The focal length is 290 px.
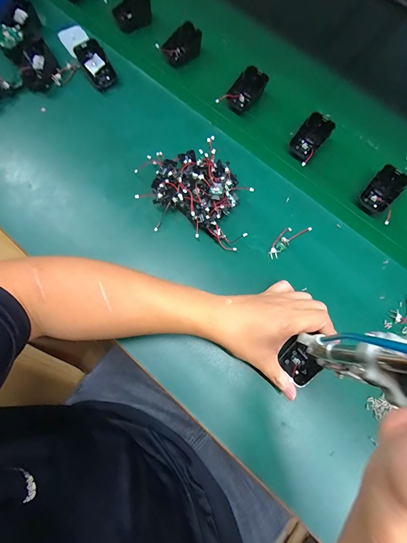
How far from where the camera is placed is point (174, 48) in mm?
504

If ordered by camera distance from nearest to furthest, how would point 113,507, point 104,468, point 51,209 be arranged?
1. point 113,507
2. point 104,468
3. point 51,209

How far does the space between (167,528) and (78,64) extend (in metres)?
0.68

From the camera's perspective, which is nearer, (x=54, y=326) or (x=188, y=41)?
(x=54, y=326)

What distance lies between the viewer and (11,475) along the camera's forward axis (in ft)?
0.82

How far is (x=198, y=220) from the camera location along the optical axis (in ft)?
1.36

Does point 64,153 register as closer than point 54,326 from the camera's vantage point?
No

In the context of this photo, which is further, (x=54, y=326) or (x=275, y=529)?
(x=275, y=529)

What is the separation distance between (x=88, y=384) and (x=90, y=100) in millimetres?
501

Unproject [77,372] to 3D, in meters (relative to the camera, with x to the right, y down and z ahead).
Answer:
(-0.252, 0.202, 0.575)

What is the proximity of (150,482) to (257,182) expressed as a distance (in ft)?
1.47

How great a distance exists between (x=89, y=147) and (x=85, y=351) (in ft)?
2.01

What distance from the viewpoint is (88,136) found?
0.48 m

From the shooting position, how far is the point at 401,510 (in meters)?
0.14

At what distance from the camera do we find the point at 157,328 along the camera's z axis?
1.114ft

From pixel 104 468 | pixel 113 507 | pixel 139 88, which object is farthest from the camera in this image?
pixel 139 88

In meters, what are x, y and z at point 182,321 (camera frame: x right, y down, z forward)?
(-0.024, 0.058, 0.332)

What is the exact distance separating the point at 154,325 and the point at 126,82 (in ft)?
1.36

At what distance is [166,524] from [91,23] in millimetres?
793

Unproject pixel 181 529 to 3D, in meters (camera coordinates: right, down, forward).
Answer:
(-0.027, 0.315, 0.352)

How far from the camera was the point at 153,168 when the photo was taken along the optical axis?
1.455 feet

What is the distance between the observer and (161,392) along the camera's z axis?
0.52 meters

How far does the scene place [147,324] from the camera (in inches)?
13.13
